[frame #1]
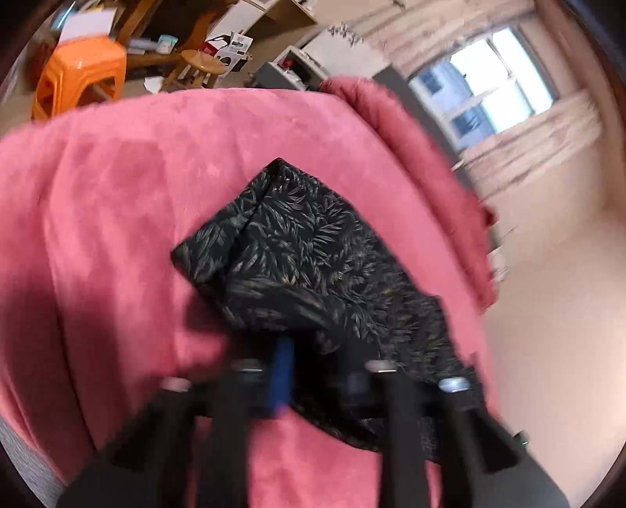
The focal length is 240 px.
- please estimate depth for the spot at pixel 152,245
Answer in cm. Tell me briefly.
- I'd say 9.1 cm.
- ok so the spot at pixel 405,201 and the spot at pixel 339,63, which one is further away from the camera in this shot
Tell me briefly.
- The spot at pixel 339,63, it's more distant.
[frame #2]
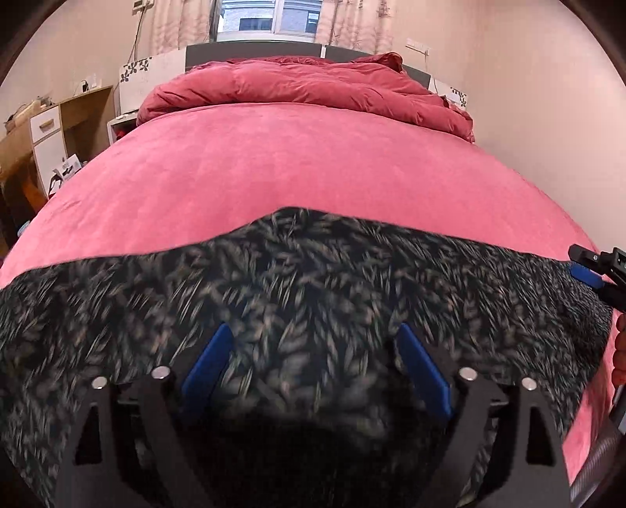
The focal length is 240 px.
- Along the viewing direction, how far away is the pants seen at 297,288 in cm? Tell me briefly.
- Roughly 14.3 cm.
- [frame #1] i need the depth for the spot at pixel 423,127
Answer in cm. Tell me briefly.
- It's about 143.9 cm away.
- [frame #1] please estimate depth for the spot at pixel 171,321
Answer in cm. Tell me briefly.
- 8.7 cm.
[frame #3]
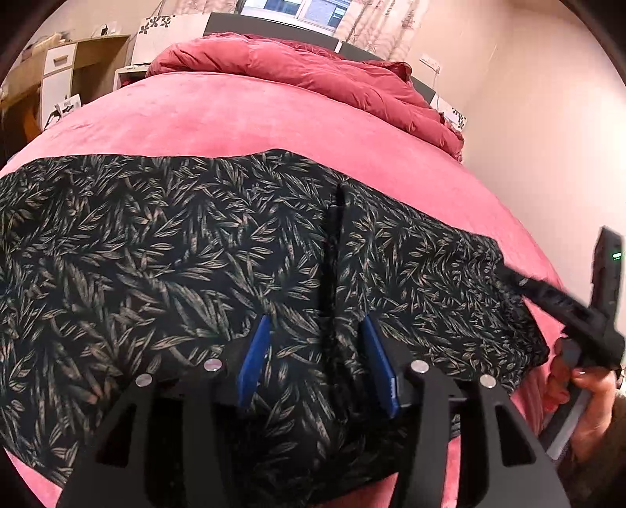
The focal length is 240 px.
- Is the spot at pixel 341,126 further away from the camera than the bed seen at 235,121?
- yes
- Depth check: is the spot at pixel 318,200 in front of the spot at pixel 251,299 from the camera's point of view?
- no
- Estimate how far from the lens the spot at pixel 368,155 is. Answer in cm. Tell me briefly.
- I'd say 31.9 cm.
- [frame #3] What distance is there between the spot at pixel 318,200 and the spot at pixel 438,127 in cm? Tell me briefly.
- Approximately 130.4 cm.
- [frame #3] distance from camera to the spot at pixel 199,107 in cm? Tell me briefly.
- That's 25.5 cm.
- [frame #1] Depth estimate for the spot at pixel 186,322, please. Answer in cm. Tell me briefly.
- The camera is 9.2 cm from the spot at pixel 186,322.
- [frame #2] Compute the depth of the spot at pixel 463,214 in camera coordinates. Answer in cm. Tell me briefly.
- Estimated at 26.9 cm.
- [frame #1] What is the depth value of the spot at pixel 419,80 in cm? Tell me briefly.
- 133.5 cm from the camera.
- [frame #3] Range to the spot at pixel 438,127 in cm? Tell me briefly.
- 103.5 cm, roughly.
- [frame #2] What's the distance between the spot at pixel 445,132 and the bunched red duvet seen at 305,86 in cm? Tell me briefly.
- They're about 76.0 cm apart.
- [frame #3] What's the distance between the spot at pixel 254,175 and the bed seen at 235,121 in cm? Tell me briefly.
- Somewhere around 14.4 cm.
